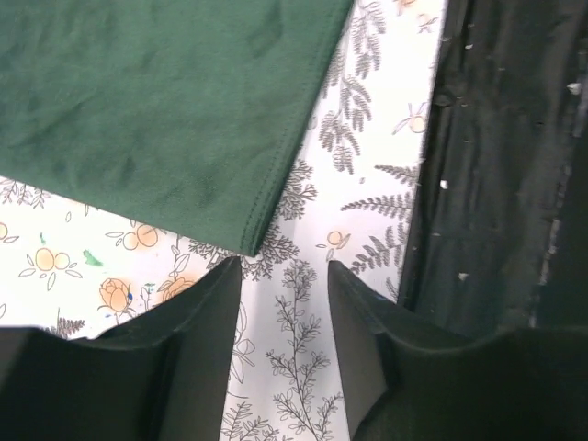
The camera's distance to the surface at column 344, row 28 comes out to 18 cm.
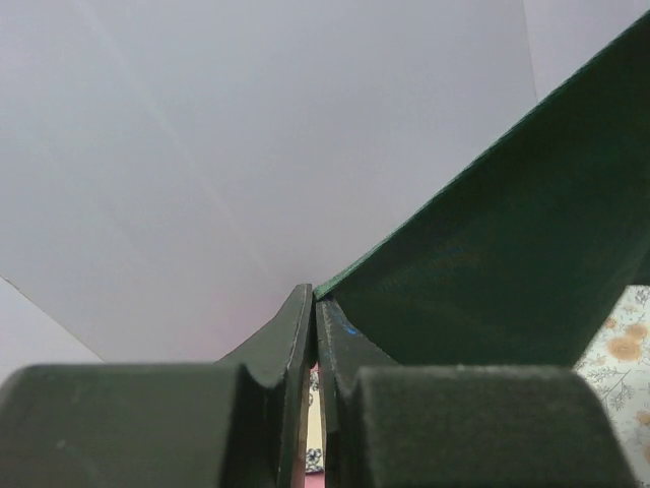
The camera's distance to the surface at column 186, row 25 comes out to 68 cm.
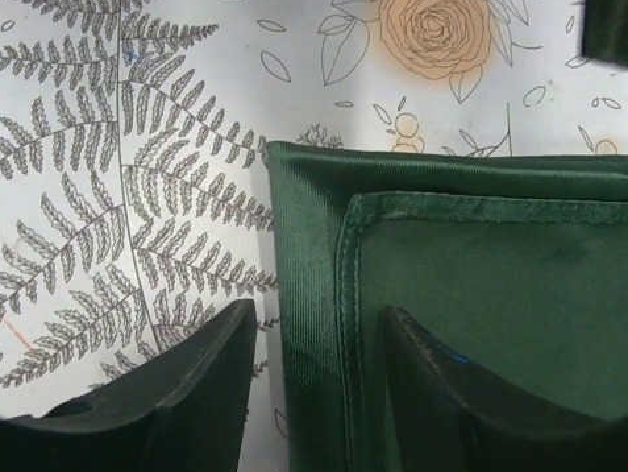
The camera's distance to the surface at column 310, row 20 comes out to 17 cm.
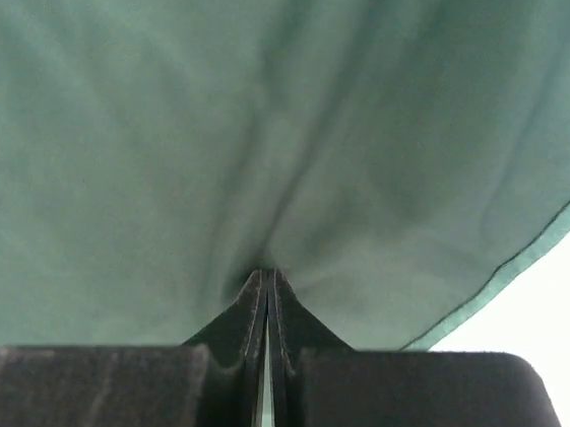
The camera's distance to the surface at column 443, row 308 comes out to 15 cm.
